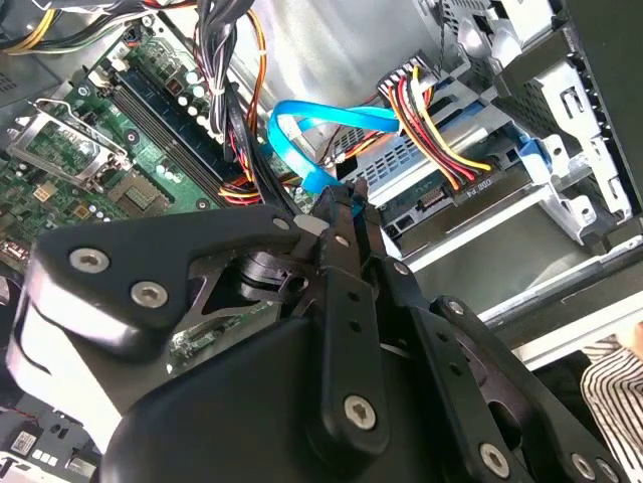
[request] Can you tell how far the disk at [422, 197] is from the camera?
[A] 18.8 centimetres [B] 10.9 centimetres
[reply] [A] 18.8 centimetres
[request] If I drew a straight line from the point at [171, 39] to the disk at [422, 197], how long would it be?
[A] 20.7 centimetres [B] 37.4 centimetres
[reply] [A] 20.7 centimetres
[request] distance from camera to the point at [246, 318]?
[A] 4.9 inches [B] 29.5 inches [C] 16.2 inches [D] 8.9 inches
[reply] [C] 16.2 inches
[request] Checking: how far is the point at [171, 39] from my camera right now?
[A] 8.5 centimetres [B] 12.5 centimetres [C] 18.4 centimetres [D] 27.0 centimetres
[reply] [D] 27.0 centimetres
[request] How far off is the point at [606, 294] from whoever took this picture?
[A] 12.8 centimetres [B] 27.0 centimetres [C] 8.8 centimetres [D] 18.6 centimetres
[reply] [D] 18.6 centimetres
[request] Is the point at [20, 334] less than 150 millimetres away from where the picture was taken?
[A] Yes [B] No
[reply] [A] Yes
